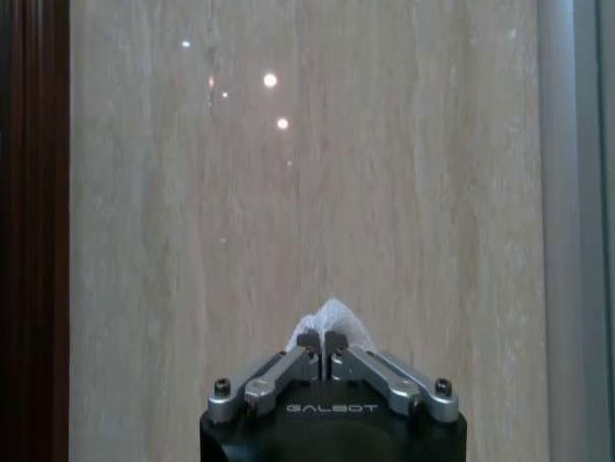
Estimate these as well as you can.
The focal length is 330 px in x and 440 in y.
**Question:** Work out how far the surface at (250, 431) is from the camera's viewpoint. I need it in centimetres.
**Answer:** 11.5 centimetres.

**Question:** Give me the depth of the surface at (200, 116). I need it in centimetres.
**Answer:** 34.9 centimetres.

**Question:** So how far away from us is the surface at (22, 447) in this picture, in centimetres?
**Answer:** 31.2 centimetres.

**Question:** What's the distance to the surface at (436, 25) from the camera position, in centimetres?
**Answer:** 35.5 centimetres.

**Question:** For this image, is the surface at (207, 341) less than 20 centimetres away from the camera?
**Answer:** Nope.

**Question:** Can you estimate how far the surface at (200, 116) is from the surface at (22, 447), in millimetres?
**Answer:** 302 millimetres.

